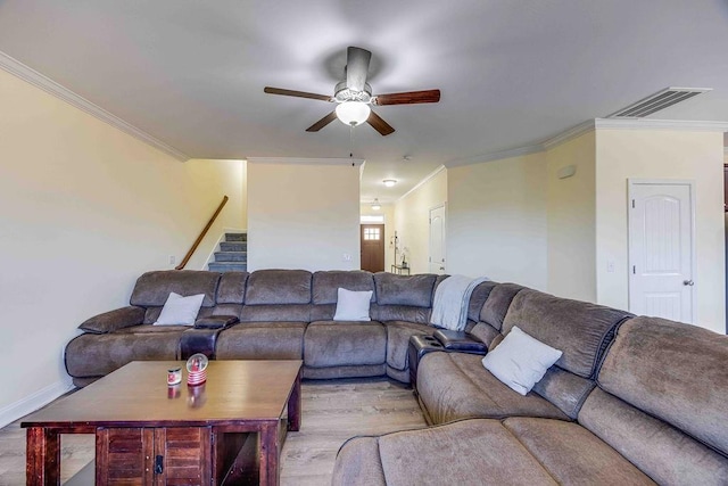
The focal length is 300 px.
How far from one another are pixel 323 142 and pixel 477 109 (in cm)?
196

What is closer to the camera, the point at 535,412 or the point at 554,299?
the point at 535,412

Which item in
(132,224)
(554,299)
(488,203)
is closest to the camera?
(554,299)

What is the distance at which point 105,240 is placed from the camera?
10.5 ft

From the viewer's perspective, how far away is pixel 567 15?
1772 millimetres

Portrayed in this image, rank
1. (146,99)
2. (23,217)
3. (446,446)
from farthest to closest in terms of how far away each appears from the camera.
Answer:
1. (146,99)
2. (23,217)
3. (446,446)

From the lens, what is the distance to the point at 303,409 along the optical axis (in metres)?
2.48

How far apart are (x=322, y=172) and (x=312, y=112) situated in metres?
1.80

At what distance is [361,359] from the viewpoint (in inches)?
114

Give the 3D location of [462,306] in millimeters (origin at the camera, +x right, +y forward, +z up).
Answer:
(961, 2932, -622)

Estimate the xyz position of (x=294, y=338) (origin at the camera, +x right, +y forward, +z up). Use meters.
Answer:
(-0.68, 2.93, -0.93)

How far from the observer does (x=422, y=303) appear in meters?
3.48

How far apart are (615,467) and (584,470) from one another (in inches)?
6.0

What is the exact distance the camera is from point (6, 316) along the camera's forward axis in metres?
2.26

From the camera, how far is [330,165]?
16.0ft

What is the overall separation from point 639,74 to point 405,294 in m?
2.85

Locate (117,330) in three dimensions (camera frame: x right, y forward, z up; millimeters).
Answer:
(-2417, 2945, -860)

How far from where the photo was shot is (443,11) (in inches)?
68.8

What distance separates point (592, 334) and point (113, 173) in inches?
178

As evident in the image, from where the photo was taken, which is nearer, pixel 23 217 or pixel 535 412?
pixel 535 412

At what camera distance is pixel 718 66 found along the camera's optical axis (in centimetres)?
230

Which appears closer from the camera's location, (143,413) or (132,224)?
(143,413)

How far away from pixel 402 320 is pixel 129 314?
9.59 ft
